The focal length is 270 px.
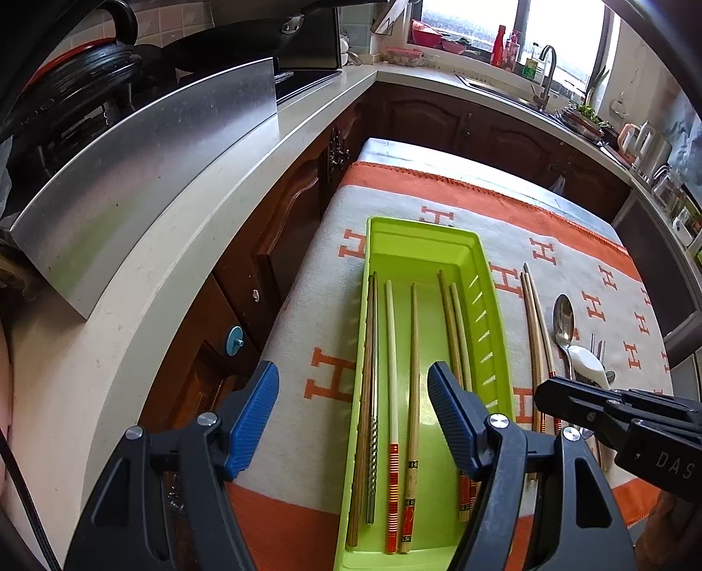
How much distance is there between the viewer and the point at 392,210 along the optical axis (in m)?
0.335

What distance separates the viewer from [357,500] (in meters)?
0.152

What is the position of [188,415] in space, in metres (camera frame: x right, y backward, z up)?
(-0.165, -0.222, -0.121)

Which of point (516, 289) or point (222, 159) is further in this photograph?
point (516, 289)

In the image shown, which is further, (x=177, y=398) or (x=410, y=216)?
(x=410, y=216)

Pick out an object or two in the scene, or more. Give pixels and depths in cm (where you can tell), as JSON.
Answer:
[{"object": "white ceramic spoon", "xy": [586, 360]}, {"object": "pale countertop", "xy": [176, 264], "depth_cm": 14.8}, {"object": "faucet", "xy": [545, 94]}, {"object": "steel panel", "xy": [154, 185], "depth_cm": 15.8}, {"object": "large metal spoon", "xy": [563, 321], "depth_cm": 23.5}, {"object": "lime-green tray", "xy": [421, 229], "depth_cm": 25.8}]

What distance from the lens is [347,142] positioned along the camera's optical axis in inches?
23.44

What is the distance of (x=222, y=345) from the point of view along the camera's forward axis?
27.1cm

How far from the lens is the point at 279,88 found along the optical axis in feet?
1.338

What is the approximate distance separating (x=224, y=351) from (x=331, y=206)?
0.733 feet

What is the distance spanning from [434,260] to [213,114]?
0.917 ft

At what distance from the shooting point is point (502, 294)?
270 mm

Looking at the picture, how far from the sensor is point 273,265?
37.4 centimetres

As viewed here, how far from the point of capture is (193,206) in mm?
180

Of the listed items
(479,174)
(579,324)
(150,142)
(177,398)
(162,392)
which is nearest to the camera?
(150,142)

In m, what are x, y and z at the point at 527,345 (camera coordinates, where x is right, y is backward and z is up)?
(0.187, -0.236, -0.049)

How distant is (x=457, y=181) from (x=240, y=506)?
1.654 feet

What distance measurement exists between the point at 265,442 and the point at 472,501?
16.9 cm
